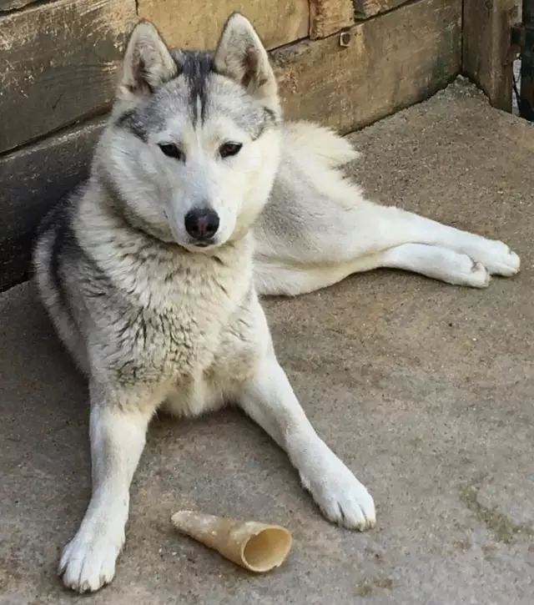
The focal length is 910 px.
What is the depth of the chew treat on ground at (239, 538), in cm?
206.8
